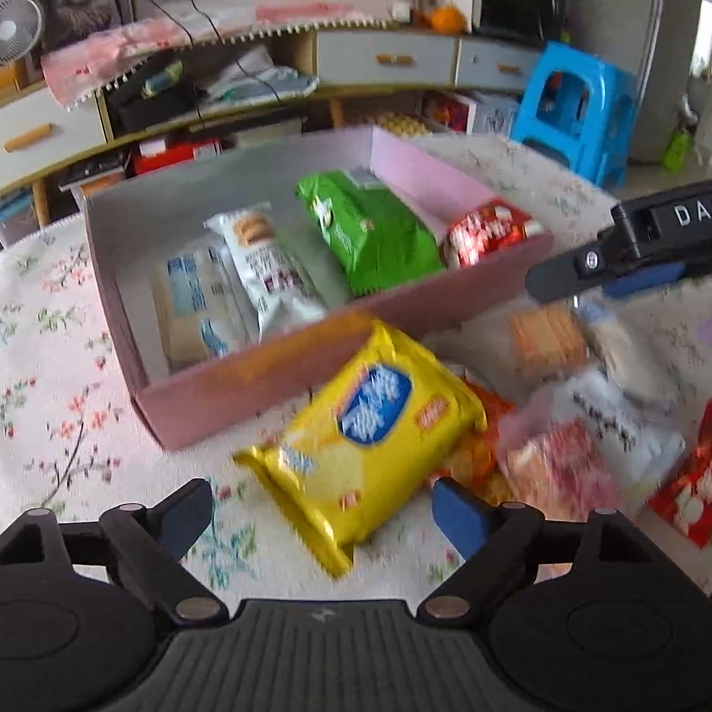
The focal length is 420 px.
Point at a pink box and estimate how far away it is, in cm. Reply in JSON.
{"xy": [153, 216], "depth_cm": 28.2}
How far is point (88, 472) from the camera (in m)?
0.174
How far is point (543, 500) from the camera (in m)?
0.140
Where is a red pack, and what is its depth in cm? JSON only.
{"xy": [677, 501], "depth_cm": 15.3}
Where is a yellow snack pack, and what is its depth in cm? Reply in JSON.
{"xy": [352, 457], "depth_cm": 14.9}
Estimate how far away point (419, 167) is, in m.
0.300
